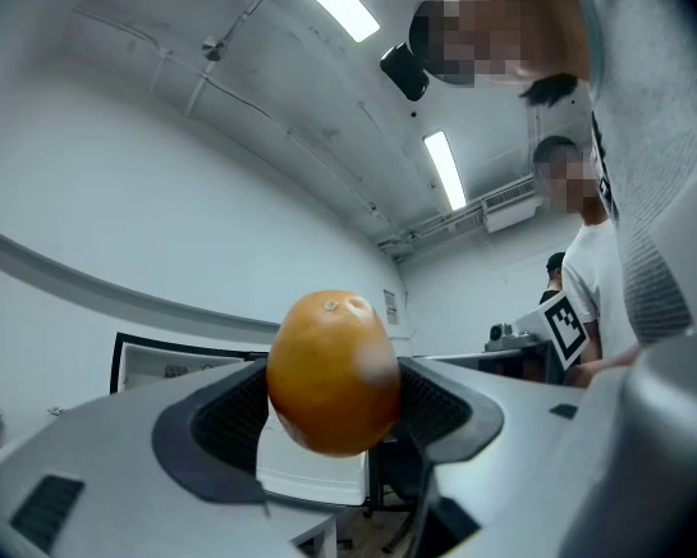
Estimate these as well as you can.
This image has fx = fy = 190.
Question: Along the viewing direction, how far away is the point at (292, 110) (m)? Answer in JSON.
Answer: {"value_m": 1.44}

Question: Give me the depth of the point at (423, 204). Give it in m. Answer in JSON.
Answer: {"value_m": 2.78}

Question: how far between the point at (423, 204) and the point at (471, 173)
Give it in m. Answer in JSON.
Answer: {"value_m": 0.83}

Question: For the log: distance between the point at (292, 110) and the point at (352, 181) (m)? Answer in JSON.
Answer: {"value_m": 1.06}

